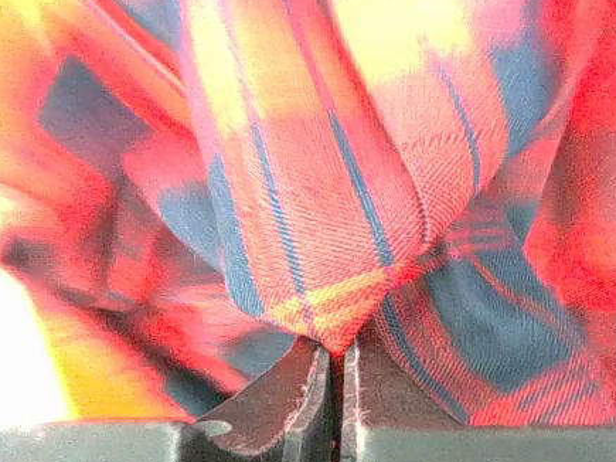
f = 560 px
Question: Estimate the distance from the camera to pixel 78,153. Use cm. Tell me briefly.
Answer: Roughly 23.4 cm from the viewpoint.

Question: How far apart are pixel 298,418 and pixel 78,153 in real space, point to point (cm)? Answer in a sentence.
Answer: I'd say 19.0 cm.

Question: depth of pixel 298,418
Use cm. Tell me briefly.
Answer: Approximately 7.7 cm.

